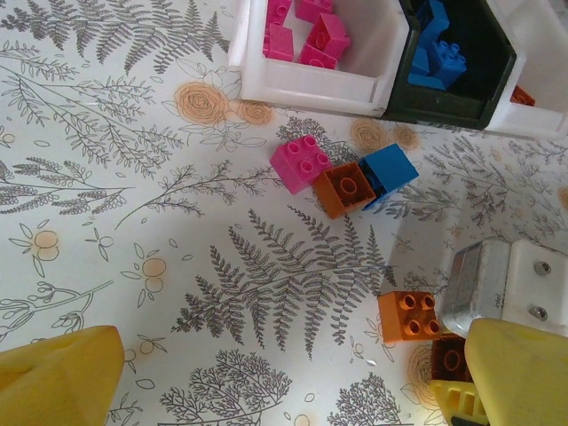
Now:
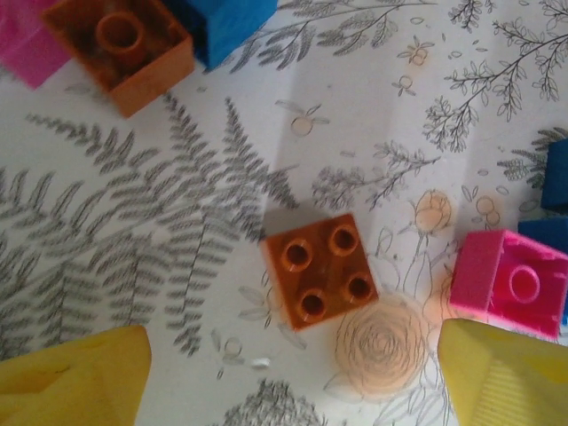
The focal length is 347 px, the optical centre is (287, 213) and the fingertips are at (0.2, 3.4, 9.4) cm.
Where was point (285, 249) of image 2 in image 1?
[404, 297]
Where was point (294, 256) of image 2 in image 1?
[408, 302]
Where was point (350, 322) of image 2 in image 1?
[416, 355]
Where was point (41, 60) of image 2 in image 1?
[298, 183]
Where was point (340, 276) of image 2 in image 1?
[424, 320]
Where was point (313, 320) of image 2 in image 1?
[411, 337]
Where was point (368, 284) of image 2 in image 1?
[438, 326]
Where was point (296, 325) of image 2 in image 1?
[403, 336]
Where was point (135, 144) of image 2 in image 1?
[329, 232]
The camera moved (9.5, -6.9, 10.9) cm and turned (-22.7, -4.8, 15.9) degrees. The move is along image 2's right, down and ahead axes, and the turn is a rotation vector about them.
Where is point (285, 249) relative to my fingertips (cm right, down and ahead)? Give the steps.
Same point in image 1: (404, 297)
Lens distortion: small
With the camera's turn undone = (404, 297) rotated by (22.7, 4.8, -15.9) degrees = (438, 119)
Shift in x = 438 − 285 = 153 px
Pixels from centre = 438 − 287 = 151 px
Depth = (focal length × move right − pixels from centre × move ahead) ÷ shift = (347 × 9.5 − 151 × 10.9) ÷ 153 = (3296.5 − 1645.9) ÷ 153 = 1650.6 ÷ 153 = 10.8 cm
Right of the camera = (x − centre x) × depth ÷ focal length = (285 − 287) × 10.8 ÷ 347 = -0.1 cm
Down from the camera = (y − centre y) × depth ÷ focal length = (249 − 213) × 10.8 ÷ 347 = 1.1 cm
Offset = (right, down, depth) − fingertips = (-0.1, 1.1, 10.8) − (0.2, 3.4, 9.4) = (-0.3, -2.3, 1.4) cm
Would the fingertips close on that exact spot? no
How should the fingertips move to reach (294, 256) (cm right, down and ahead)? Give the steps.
Same point in image 1: (408, 302)
Lens distortion: small
With the camera's turn undone = (408, 302) rotated by (22.7, 4.8, -15.9) degrees = (442, 123)
Shift in x = 442 − 294 = 148 px
Pixels from centre = 442 − 287 = 155 px
Depth = (focal length × move right − pixels from centre × move ahead) ÷ shift = (347 × 9.5 − 155 × 10.9) ÷ 148 = (3296.5 − 1689.5) ÷ 148 = 1607 ÷ 148 = 10.9 cm
Right of the camera = (x − centre x) × depth ÷ focal length = (294 − 287) × 10.9 ÷ 347 = 0.2 cm
Down from the camera = (y − centre y) × depth ÷ focal length = (256 − 213) × 10.9 ÷ 347 = 1.4 cm
Offset = (right, down, depth) − fingertips = (0.2, 1.4, 10.9) − (0.2, 3.4, 9.4) = (0.0, -2.0, 1.5) cm
Would the fingertips close on that exact spot? no
